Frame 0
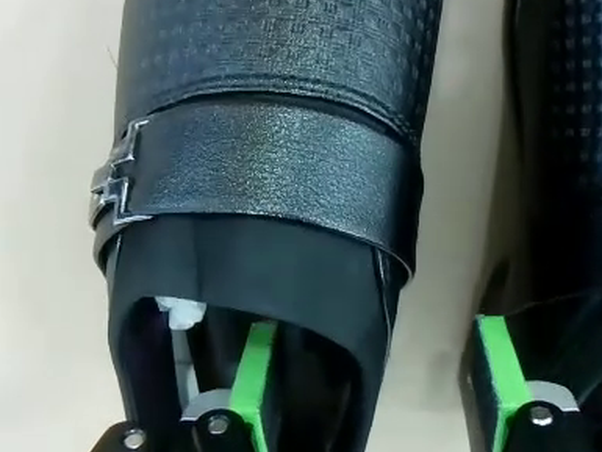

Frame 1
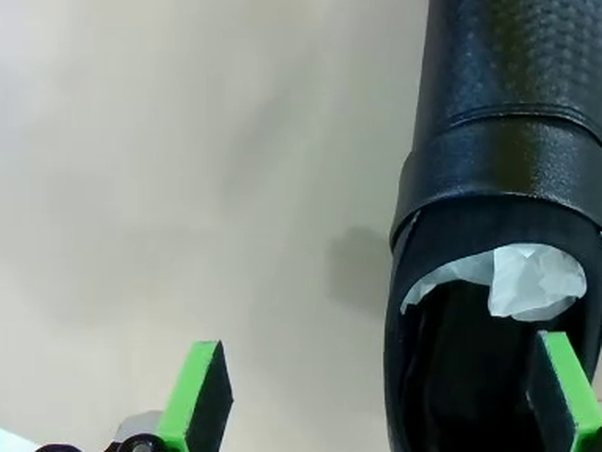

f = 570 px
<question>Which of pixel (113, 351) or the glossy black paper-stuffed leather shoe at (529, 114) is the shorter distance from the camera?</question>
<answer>the glossy black paper-stuffed leather shoe at (529, 114)</answer>
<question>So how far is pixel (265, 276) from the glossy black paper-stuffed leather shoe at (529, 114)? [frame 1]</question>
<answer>160 millimetres</answer>
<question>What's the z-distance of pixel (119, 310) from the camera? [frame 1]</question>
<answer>311 millimetres</answer>
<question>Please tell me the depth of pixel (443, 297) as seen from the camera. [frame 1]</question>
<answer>146 millimetres</answer>
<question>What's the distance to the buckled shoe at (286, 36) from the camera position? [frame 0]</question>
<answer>107 millimetres</answer>
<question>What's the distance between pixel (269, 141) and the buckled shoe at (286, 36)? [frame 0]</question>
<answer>23 millimetres</answer>
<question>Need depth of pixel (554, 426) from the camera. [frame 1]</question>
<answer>105 millimetres</answer>
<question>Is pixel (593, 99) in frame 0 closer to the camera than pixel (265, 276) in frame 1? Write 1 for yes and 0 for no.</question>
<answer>1</answer>
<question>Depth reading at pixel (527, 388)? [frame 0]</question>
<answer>103 millimetres</answer>
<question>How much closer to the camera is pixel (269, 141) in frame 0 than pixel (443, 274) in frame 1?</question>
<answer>39 millimetres</answer>
